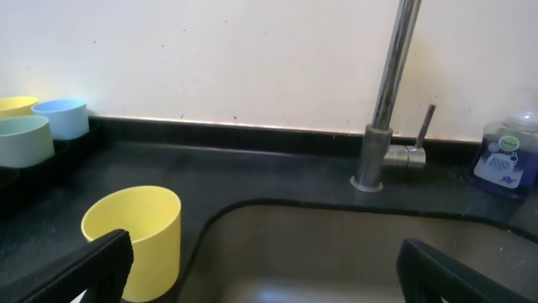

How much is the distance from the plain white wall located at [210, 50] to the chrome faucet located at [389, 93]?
About 30.0 centimeters
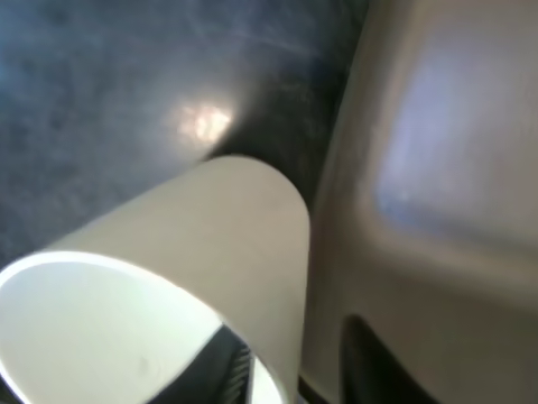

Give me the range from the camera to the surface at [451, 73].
About 12.2 centimeters
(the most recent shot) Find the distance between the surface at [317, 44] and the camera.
About 12.7 centimeters
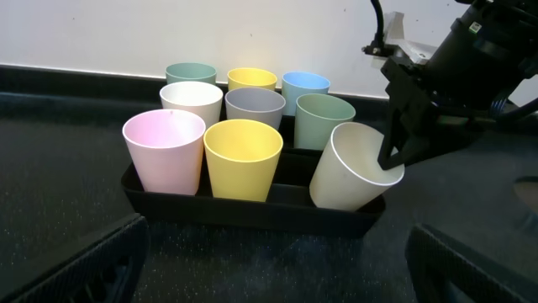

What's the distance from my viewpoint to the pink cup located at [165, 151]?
About 24.7 centimeters
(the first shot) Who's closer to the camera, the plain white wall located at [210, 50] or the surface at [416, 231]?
The surface at [416, 231]
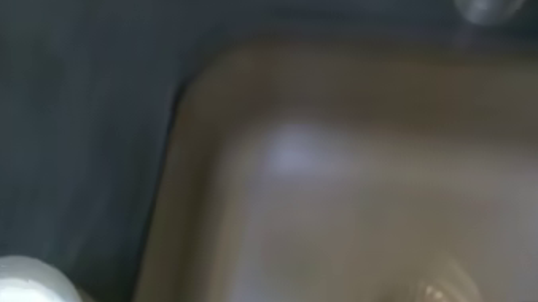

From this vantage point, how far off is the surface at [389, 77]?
About 39.3 centimeters
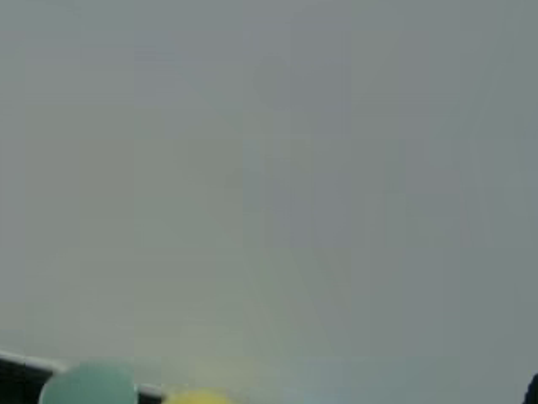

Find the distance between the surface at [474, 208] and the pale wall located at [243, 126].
About 18.0 centimeters
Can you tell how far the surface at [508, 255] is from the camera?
About 43.2 centimeters
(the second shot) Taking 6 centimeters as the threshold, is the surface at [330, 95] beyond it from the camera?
Yes
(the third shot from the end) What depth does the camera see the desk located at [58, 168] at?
About 34.0 centimeters
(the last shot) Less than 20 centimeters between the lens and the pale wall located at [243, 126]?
No
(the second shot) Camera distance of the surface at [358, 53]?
About 12.5 centimeters
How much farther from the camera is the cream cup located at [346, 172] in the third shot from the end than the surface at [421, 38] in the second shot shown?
13.1 centimeters
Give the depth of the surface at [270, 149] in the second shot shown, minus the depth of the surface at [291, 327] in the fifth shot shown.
-30.9 centimeters
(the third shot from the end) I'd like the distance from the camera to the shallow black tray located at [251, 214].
About 28.3 centimeters
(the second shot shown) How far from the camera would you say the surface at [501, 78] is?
About 11.9 centimeters
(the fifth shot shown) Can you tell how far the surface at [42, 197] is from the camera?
About 42.6 centimeters
